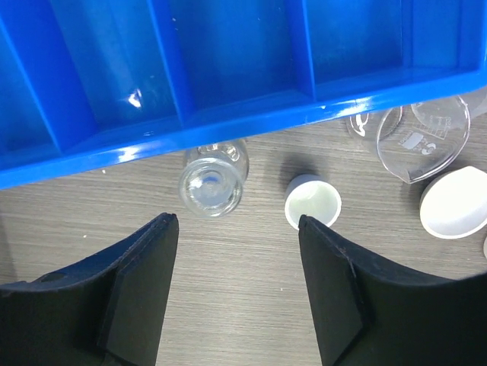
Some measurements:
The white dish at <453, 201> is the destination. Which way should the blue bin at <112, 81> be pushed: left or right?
right

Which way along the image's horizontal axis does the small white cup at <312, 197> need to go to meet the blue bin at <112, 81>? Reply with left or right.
left

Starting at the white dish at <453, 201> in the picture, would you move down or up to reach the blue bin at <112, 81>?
up

